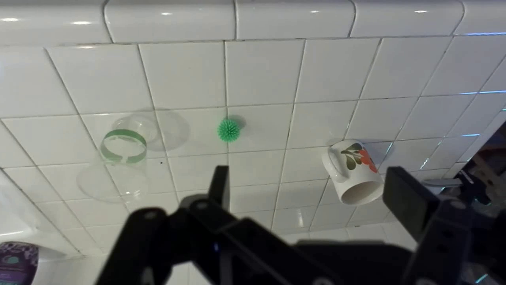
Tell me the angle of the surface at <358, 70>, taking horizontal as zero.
0 deg
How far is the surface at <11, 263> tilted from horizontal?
89 deg
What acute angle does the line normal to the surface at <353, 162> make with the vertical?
86 deg
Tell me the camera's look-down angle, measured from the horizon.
43 deg
